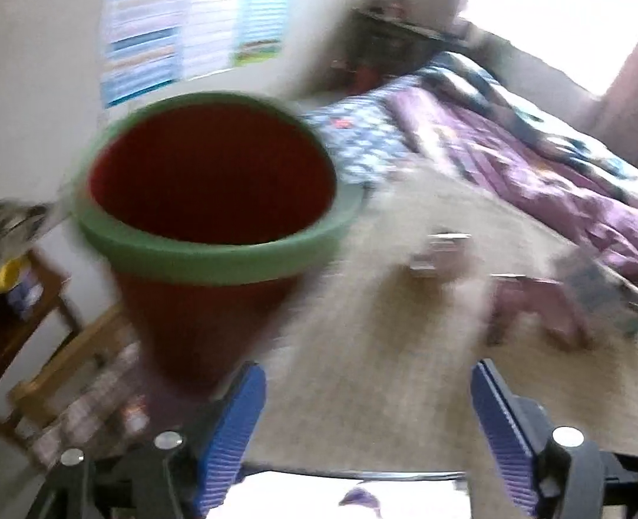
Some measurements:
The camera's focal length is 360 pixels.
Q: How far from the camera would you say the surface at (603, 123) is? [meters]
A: 1.962 m.
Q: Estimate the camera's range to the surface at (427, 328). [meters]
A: Estimated at 0.274 m.
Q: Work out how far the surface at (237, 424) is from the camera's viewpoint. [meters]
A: It's about 0.091 m away.
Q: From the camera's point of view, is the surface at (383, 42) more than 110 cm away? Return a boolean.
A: True
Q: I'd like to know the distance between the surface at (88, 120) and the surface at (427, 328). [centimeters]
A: Around 151.1 cm.
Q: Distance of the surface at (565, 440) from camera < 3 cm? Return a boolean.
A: False
